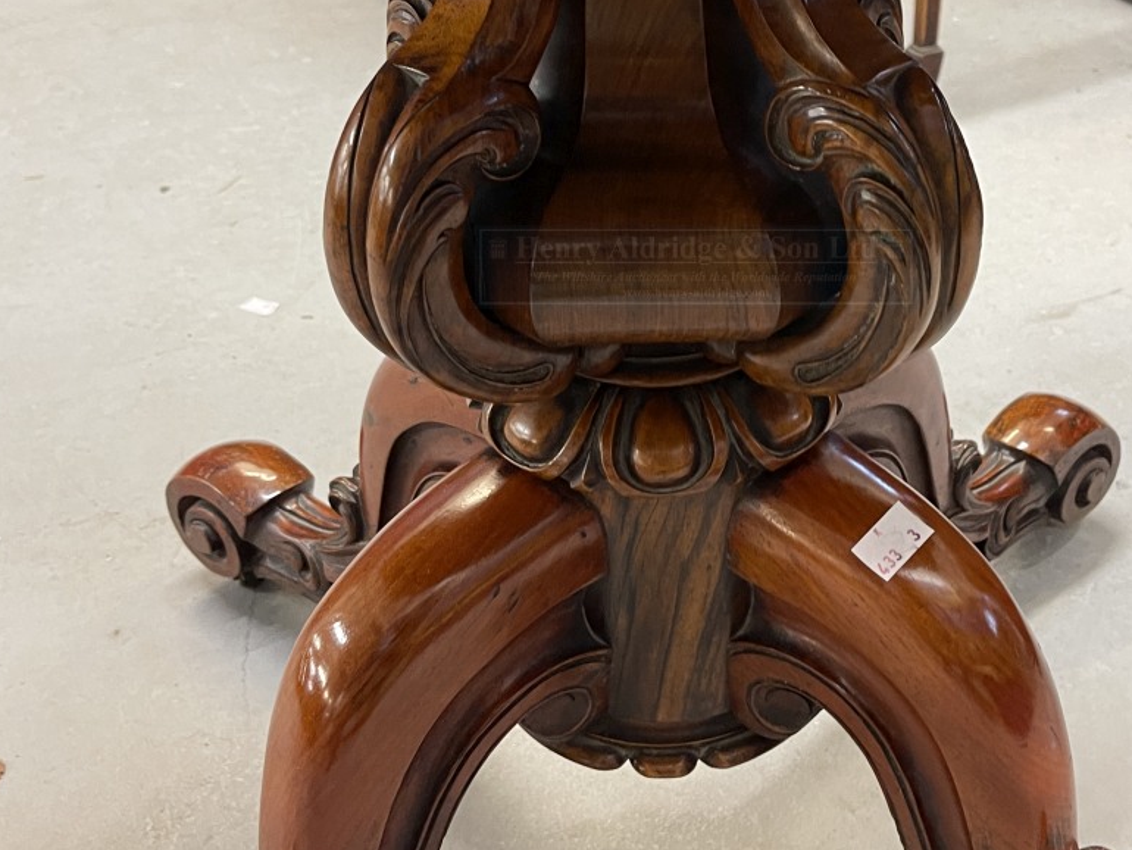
- Compare the depth of the carved acanthus leaf scroll at [460, 55] and point [224, 668]; which is closer to the camera?
- the carved acanthus leaf scroll at [460, 55]
- What's the distance from my viewpoint to the carved wooden foot at [284, 511]?
- 1.72 m
- Check whether the distance from the camera to the scrolled carved leg at [1029, 471] is below 1 m. Answer yes or no.
- no
- Estimate how far from the lens point [678, 284] is.
- 1.29 m
- Find which of point [1032, 443] and point [83, 333] lies farther from the camera.
- point [83, 333]
- I'd like to know the distance between the carved acanthus leaf scroll at [460, 55] and the scrolled carved leg at [1029, 471].
- 0.64 m
